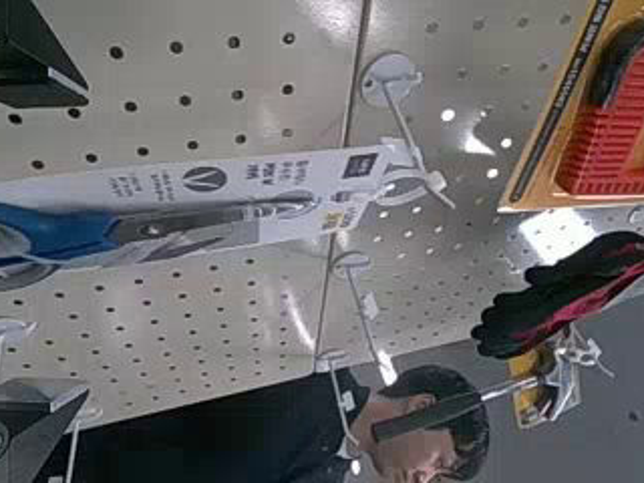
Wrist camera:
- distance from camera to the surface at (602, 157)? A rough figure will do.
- about 23 cm
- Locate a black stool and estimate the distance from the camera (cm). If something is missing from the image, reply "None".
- None
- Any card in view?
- yes
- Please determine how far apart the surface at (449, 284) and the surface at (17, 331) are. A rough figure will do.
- about 40 cm
